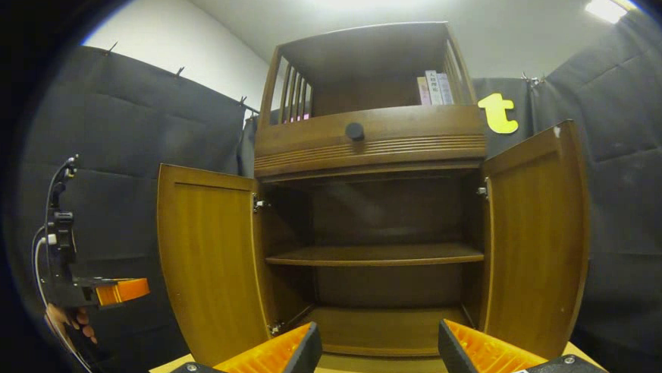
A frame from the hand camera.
depth of pixel (415,311)
I need it in centimetres. approx. 71.1 cm
Quick one: depth of pixel (423,52) in centimetres? approx. 72.1 cm
How much distance separates the camera from pixel (347,110) in centimetres? approx. 95.1 cm
Pixel (536,99) to pixel (423,52), how far in centimetres? approx. 78.0 cm
Say the depth of pixel (536,99). I need it in centimetres. approx. 89.8 cm
pixel (214,271) further from lens than pixel (467,236) nope
